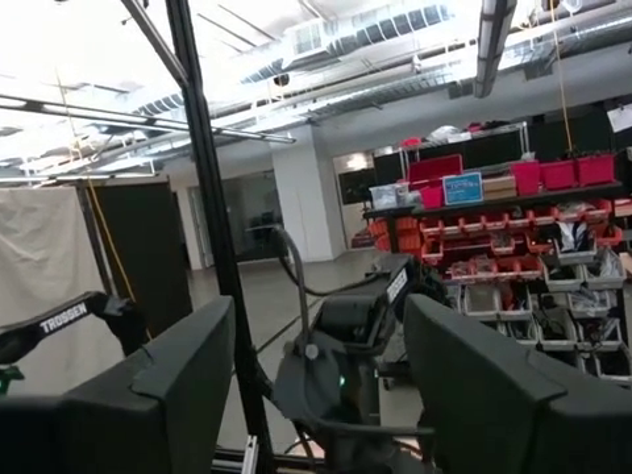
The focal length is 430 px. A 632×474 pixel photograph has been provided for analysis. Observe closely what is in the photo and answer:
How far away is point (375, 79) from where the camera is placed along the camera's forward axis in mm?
4858

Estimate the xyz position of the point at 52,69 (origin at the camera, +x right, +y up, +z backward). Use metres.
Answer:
(-2.405, 1.531, -3.653)

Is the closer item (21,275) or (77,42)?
(21,275)

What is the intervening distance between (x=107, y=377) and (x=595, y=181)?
7.840 feet

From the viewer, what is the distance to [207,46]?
4.012 meters

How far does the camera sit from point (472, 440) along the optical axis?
0.255 feet

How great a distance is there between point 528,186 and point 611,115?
3.007 meters

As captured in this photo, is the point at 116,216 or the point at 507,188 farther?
the point at 116,216

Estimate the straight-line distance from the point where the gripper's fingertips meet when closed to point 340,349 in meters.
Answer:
0.304

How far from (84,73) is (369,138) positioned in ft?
11.014

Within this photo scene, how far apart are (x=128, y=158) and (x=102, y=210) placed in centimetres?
258.2

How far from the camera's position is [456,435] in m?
0.083

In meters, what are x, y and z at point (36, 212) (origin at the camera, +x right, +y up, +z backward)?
(-1.535, 0.134, -2.191)

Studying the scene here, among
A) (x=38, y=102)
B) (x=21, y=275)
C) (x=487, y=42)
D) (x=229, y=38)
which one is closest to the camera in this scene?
(x=21, y=275)

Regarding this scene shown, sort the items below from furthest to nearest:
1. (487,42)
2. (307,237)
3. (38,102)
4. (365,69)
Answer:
(307,237) > (365,69) > (487,42) > (38,102)

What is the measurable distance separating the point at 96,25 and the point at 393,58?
2.936 metres

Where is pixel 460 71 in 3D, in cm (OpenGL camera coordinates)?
(155.5, 180.1, -481.0)

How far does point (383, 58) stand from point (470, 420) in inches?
197.32

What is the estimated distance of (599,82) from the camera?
464.4cm

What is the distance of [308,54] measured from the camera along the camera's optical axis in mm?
3998

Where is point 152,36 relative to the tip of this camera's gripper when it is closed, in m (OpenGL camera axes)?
(-0.283, 0.366, -0.601)

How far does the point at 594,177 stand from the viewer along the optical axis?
6.740 feet

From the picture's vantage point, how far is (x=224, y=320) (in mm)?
88

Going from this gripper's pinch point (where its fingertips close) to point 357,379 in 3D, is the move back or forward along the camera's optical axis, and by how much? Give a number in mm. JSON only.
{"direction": "forward", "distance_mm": 297}

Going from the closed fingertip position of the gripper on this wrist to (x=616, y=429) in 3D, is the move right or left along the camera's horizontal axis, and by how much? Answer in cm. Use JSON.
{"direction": "right", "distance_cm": 3.3}

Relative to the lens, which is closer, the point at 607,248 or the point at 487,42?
the point at 607,248

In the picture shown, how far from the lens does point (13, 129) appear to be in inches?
175.66
